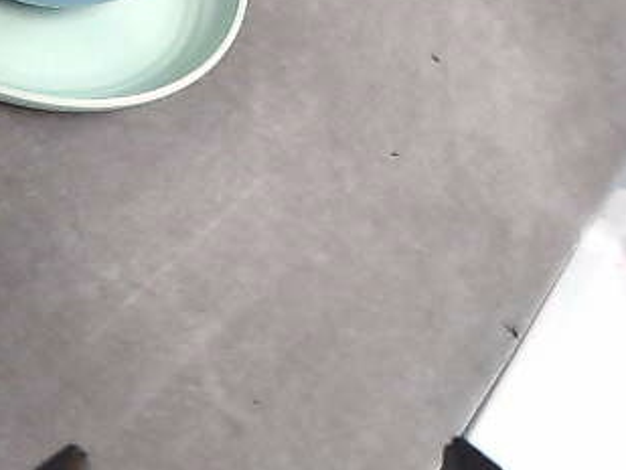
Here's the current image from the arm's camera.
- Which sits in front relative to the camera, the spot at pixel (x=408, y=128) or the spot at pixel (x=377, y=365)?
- The spot at pixel (x=377, y=365)
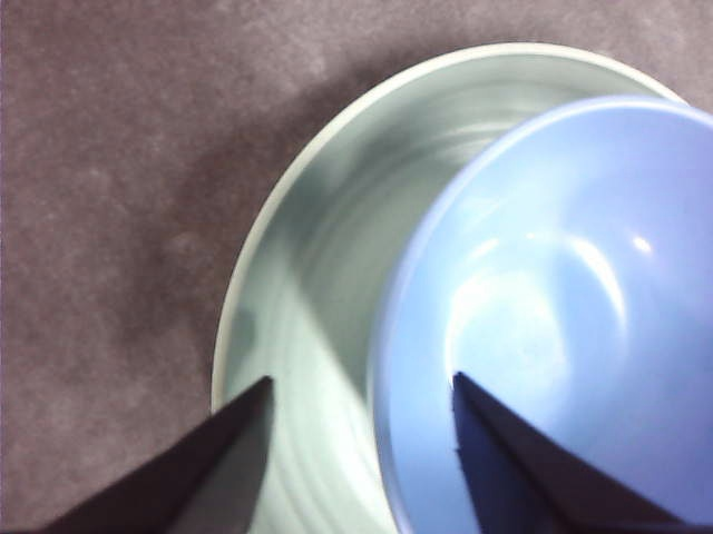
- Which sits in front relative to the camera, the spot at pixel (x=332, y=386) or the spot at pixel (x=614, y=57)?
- The spot at pixel (x=332, y=386)
